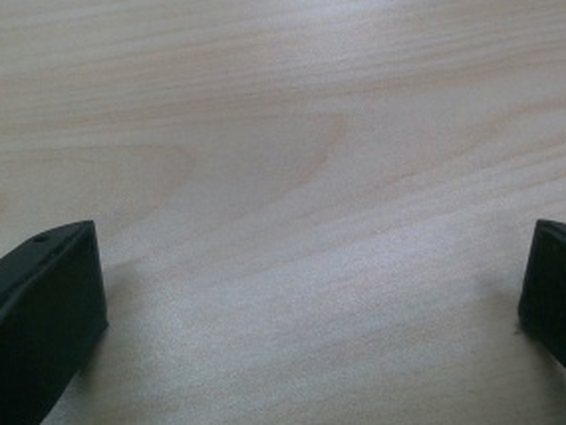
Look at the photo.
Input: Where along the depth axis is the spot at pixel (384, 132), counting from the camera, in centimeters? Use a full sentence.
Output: Looking through the camera, the spot at pixel (384, 132) is about 12.1 cm away.
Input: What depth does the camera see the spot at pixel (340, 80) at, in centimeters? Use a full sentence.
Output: Along the camera's viewing axis, the spot at pixel (340, 80) is 12.9 cm out.
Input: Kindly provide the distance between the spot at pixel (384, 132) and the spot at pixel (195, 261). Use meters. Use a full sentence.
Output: The direct distance between the spot at pixel (384, 132) and the spot at pixel (195, 261) works out to 0.062 m.
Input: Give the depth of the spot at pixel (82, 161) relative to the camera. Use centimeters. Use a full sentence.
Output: From where the picture was taken, the spot at pixel (82, 161) is about 11.4 cm away.
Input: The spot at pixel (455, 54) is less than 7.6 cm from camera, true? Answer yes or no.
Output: No.
